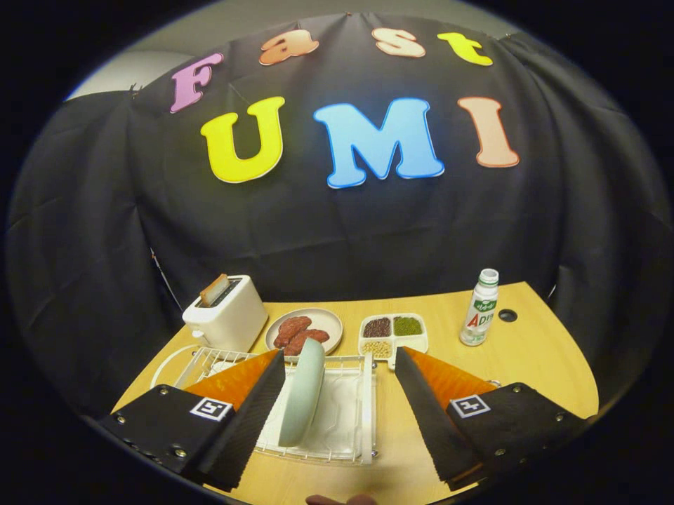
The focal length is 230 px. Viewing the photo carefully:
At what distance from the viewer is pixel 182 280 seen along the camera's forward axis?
0.789 m

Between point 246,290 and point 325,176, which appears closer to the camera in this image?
point 246,290

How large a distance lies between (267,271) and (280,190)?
0.311 meters

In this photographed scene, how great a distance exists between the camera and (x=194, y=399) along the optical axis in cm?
6.2

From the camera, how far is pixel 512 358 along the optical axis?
0.326 m

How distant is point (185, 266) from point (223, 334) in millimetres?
499

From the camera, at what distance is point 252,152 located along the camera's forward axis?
0.613m

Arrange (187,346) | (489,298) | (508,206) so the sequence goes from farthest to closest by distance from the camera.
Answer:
(508,206) → (187,346) → (489,298)

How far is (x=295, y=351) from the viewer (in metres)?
0.462

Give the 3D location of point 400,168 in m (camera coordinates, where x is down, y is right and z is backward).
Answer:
(-0.277, 0.179, -0.601)

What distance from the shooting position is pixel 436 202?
24.57 inches

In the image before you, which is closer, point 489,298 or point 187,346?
point 489,298

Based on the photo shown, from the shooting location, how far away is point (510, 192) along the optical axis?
56.1 centimetres

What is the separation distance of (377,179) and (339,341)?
501 millimetres

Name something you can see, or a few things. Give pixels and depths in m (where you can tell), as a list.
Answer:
- pale green plate [302, 393]
- white wire dish rack [351, 414]
- white toaster [228, 319]: 0.454 m
- white bottle [479, 308]: 0.359 m

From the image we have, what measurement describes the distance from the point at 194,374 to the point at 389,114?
3.111 ft

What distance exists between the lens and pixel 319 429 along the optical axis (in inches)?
10.54

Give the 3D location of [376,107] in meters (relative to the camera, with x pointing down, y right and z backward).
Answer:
(-0.485, 0.110, -0.535)
